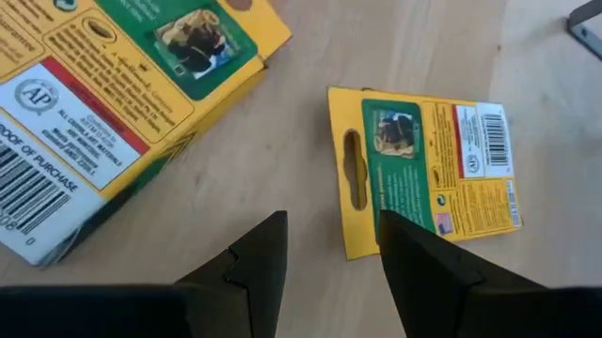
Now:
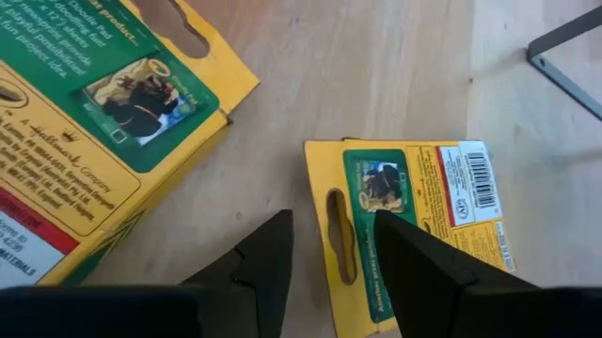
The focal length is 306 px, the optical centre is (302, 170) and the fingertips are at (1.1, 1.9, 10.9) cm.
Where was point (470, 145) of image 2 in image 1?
[488, 107]
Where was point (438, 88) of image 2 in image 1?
[464, 53]
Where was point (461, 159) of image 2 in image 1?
[477, 118]
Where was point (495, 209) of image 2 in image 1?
[507, 169]
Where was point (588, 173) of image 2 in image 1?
out of view
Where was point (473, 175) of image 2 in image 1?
[488, 134]
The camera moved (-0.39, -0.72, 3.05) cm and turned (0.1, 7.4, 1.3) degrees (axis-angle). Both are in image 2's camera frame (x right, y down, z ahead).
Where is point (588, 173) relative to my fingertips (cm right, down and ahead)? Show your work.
Same point in image 1: out of view, so can't triangulate
Estimated depth ≈ 24.1 cm
Right of the camera ≈ 22.8 cm
Down from the camera ≈ 0.2 cm
From the fingertips = (right, down, depth) - fingertips = (22.8, 0.2, 24.1) - (1.1, 1.9, 10.9) = (21.7, -1.7, 13.2) cm
Between the fingers? no
